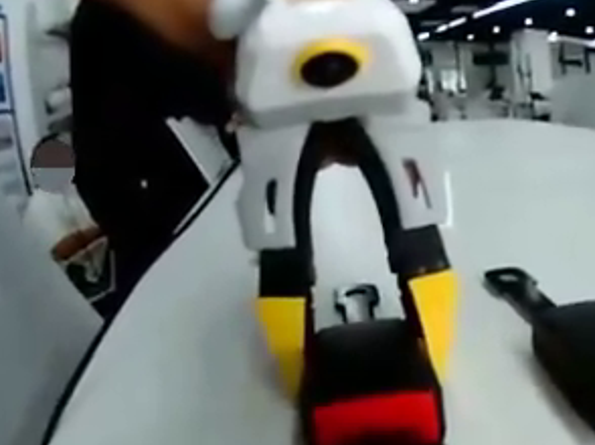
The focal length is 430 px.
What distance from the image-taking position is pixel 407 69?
158 mm

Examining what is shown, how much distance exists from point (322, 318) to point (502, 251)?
0.151m

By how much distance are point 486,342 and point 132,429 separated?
0.606 ft

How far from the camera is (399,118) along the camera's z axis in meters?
0.190

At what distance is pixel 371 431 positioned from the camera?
4.94 inches

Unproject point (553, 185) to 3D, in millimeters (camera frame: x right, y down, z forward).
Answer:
(318, -64, 475)

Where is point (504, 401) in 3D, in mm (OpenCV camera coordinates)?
(85, 72, 149)

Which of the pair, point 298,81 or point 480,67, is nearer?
point 298,81

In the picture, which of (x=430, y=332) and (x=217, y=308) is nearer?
(x=430, y=332)

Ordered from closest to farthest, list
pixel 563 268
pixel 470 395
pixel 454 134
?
1. pixel 470 395
2. pixel 563 268
3. pixel 454 134

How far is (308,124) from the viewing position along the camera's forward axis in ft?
0.639

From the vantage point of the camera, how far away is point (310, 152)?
8.00 inches

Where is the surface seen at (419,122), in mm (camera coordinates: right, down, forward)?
(54, -48, 189)

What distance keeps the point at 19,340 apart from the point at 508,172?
0.614 m

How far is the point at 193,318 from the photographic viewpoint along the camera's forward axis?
29.0cm

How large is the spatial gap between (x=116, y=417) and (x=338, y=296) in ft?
0.501

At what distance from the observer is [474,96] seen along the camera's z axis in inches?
216.15

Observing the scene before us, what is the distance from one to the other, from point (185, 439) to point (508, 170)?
57.8 centimetres

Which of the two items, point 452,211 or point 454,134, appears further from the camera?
point 454,134

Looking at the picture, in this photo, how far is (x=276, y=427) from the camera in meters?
0.166

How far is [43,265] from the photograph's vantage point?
0.299 meters

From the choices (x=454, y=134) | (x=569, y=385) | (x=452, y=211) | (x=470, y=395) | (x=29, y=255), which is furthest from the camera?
(x=454, y=134)

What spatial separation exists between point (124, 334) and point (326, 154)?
0.197m
